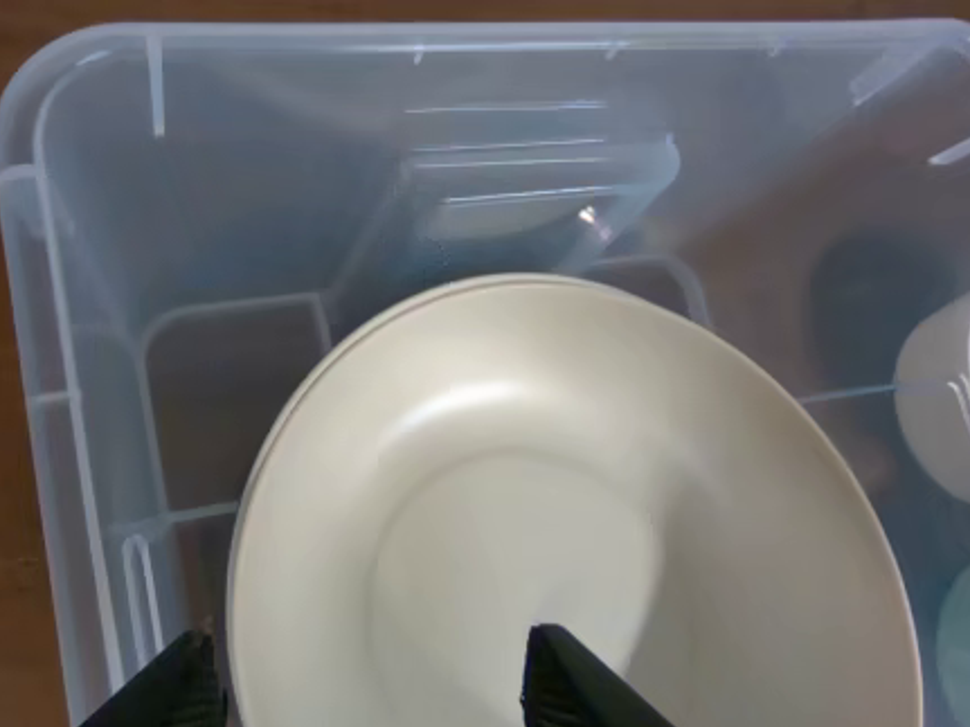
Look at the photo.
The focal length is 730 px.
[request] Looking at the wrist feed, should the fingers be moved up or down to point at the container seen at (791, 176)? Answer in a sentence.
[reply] The gripper, to aim squarely at the container, must move in the image up.
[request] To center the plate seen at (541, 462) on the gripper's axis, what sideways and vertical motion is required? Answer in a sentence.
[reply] Aligning the claw with the plate seen at (541, 462) in the gripper's frame takes 59 mm to the right and 65 mm down.
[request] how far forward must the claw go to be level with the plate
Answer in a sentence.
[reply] Along the gripper's pointing direction, the plate lies ahead of the fingertips by 162 mm.
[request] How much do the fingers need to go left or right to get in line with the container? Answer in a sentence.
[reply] The lateral move that lines the hand up with the container is 150 mm to the right.
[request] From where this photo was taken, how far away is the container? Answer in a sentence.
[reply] The container is at a depth of 264 mm.
